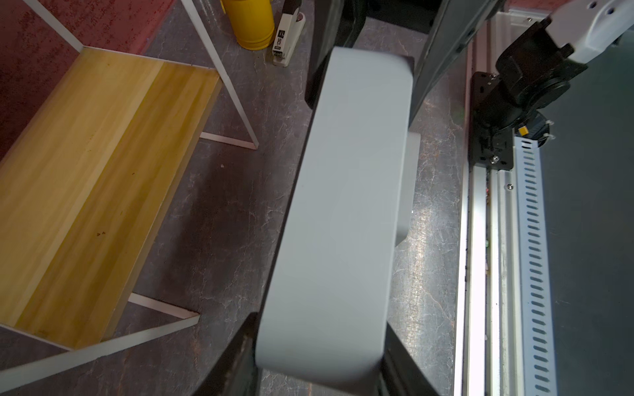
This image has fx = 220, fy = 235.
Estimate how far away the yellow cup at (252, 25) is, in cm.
45.5
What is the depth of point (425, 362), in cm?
31.0
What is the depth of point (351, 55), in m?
0.11
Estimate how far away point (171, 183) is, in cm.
23.0
